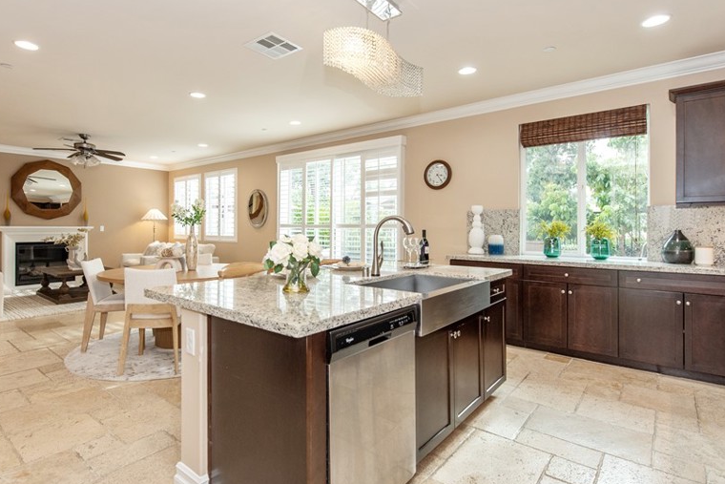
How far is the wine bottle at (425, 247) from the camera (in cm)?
338.2
